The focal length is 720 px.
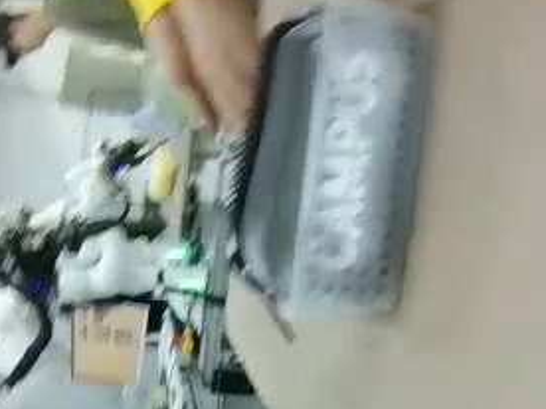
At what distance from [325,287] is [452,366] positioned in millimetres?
97

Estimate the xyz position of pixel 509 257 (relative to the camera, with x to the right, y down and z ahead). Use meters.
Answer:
(0.132, 0.028, 0.386)

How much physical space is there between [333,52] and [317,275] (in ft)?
0.464

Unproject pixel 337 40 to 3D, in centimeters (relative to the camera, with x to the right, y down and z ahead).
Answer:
(4.1, -10.4, 44.9)

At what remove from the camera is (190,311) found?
2.416 metres

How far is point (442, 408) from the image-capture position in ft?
1.481

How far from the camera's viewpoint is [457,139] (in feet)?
1.544

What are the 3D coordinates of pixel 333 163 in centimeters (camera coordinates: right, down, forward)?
(3.8, -2.6, 45.4)

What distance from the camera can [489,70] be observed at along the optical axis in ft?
1.392

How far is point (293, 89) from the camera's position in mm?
490

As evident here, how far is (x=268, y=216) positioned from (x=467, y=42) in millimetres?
176

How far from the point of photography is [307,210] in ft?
1.481

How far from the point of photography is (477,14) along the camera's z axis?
0.443 meters

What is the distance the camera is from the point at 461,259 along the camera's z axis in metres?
0.448

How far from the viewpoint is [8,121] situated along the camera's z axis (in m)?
5.587
